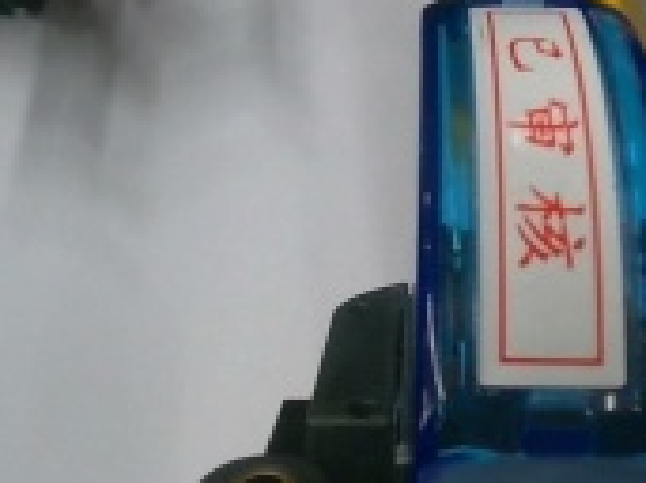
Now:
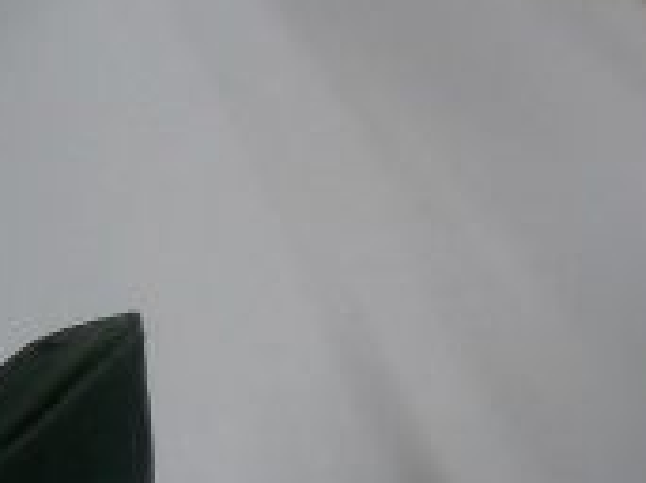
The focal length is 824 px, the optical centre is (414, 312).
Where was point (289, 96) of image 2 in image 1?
hidden
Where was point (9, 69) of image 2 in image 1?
[163, 239]
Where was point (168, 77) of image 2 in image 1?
[279, 299]
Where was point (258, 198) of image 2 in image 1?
hidden
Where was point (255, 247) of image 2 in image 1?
out of view
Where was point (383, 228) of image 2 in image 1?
out of view
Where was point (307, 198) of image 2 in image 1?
hidden
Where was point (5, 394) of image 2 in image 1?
on the gripper
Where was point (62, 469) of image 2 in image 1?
on the gripper
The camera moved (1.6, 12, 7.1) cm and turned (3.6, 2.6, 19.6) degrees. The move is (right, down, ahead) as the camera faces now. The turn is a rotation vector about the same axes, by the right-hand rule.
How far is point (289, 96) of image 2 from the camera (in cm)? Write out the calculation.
Match in image 1: hidden, so can't triangulate
Depth by eye ≈ 27.0 cm
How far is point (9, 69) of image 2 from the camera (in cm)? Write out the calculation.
Match in image 1: (163, 239)
Lens distortion: small
Corrected for the turn = (163, 239) rotated by (-3.6, -2.6, -19.6) degrees = (121, 385)
Shift in y = 385 − 69 = 316 px
Pixels from centre = 385 − 312 = 73 px
Depth = (focal length × move down − pixels from centre × move ahead) ÷ shift = (824 × 12 − 73 × 7.1) ÷ 316 = (9888 − 518.3) ÷ 316 = 9369.7 ÷ 316 = 29.7 cm
